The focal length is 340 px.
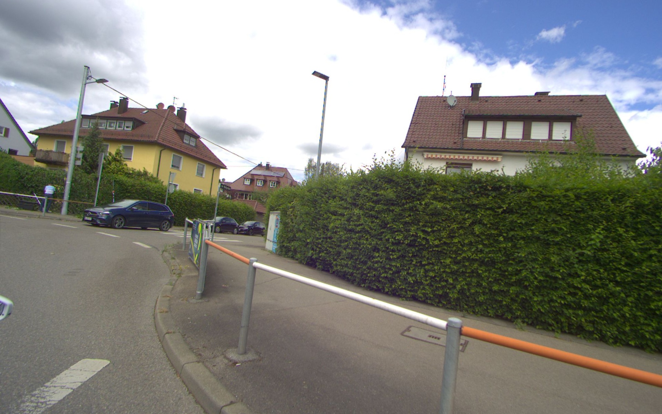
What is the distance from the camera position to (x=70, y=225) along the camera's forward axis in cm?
1554

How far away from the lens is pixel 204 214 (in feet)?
98.7

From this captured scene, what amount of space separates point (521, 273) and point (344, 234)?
3.62m

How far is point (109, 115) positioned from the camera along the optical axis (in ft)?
125

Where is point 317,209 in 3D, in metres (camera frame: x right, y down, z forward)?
(-0.43, -0.19, 9.82)

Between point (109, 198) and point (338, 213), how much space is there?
64.2 ft

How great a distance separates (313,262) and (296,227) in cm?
121

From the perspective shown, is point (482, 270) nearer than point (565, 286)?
No

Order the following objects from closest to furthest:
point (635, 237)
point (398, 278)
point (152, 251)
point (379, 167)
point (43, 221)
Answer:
point (635, 237) → point (398, 278) → point (379, 167) → point (152, 251) → point (43, 221)

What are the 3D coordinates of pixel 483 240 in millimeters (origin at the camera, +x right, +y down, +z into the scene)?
(2752, 424, 6217)

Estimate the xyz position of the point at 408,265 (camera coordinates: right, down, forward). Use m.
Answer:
(1.51, 0.94, 6.77)

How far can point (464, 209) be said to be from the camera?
6400mm

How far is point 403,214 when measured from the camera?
689 centimetres

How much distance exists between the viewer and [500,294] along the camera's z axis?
6.13m

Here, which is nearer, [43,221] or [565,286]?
[565,286]

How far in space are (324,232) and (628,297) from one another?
20.3 feet

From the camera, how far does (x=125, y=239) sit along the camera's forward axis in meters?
12.8

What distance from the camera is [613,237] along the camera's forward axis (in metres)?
5.35

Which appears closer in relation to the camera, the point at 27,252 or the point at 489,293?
the point at 489,293

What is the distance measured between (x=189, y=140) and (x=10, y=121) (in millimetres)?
32615

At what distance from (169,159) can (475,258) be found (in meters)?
33.5

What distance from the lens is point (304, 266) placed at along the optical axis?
996 cm

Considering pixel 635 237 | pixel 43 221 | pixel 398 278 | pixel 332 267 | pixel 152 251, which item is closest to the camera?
pixel 635 237
